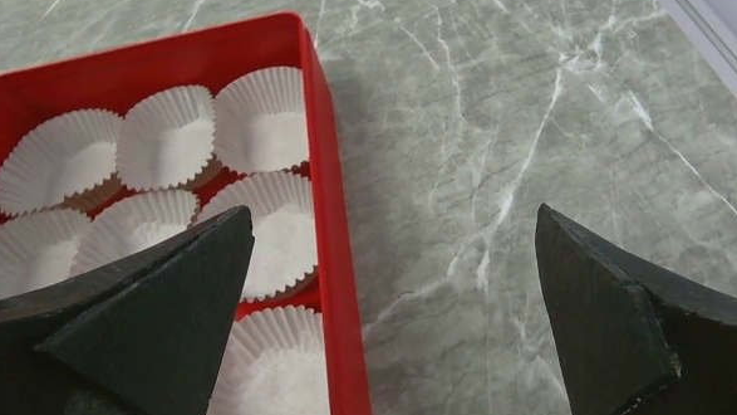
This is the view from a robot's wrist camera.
[request] What lateral correction lines the TCP up with the red box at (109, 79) in mm? No need to be exact. Tell me briefly.
[reply] Maybe 186 mm left.
[request] What's the approach distance from the fingertips to the red box in mm? No need to be exact. Tell me briefly.
[reply] 154 mm from the fingertips.
